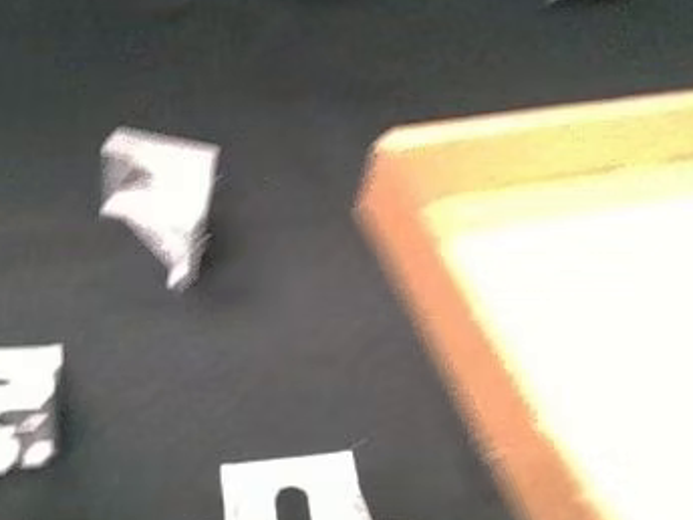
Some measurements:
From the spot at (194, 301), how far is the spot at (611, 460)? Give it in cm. 16.1 centimeters.
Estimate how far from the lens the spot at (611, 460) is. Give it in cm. 29.4 centimeters.
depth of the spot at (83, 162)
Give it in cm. 32.6 centimeters.
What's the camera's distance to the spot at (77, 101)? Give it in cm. 34.7 centimeters.
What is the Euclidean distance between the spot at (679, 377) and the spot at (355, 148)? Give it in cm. 16.5 centimeters.
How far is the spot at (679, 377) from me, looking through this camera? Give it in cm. 32.6 centimeters.
